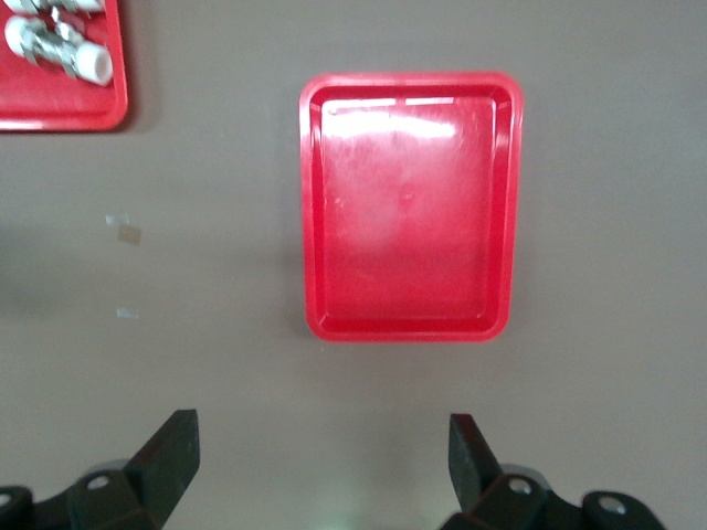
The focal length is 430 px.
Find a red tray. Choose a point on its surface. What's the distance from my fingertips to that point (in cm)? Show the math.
Where the fingertips would meet: at (328, 422), depth ~ 16.4 cm
Red tray: at (411, 155), depth ~ 54.0 cm
Ahead = object depth - fingertip depth = 54.0 - 16.4 = 37.6 cm
Right of the fingertips ~ 8.0 cm
Down from the fingertips ~ -20.1 cm
Total distance = sqrt(ahead**2 + right**2 + down**2) = sqrt(37.6**2 + 8.0**2 + (-20.1)**2) = 43.4 cm
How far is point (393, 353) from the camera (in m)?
0.60
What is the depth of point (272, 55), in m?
0.52
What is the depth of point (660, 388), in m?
0.60
